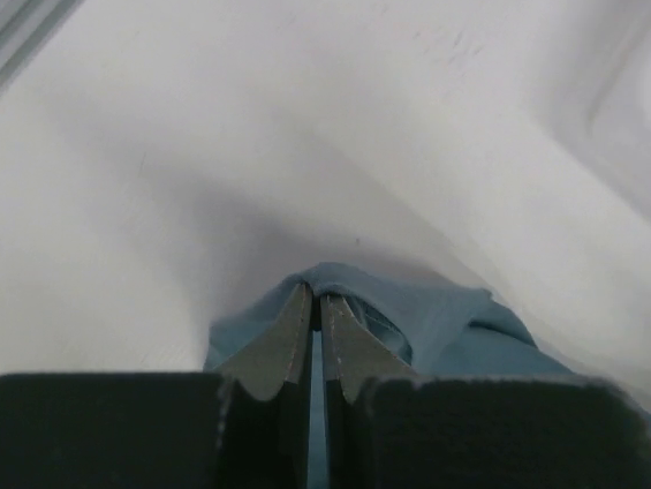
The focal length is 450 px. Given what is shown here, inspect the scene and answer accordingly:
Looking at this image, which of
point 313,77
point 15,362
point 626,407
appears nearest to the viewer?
point 626,407

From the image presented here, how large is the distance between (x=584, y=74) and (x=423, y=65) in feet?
0.539

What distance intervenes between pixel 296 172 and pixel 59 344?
0.753 ft

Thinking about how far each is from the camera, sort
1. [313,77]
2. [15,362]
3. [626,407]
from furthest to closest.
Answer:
[313,77], [15,362], [626,407]

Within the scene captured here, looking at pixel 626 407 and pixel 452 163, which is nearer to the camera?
pixel 626 407

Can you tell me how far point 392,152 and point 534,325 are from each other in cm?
20.1

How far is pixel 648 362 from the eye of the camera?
42.4cm

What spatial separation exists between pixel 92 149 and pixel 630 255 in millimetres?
492

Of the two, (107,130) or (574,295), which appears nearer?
(107,130)

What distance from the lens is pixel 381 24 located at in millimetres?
410

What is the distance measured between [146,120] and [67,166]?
0.072 m

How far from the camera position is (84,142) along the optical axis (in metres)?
0.358

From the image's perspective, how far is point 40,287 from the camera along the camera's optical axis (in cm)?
34.4

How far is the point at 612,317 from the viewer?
42.2 centimetres

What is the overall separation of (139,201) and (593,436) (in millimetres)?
373

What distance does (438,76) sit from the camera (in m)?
0.414

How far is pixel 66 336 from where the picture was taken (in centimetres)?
34.3

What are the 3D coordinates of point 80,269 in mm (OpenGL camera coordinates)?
(-191, -19, -349)

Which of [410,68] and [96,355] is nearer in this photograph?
[96,355]

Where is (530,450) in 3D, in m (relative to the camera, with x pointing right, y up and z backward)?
(0.014, -0.014, -0.030)

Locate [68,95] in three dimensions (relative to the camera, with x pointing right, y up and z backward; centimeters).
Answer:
(-20.9, 12.1, -36.1)

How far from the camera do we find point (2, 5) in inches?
14.86

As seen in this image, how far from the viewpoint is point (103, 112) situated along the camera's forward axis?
1.192 feet
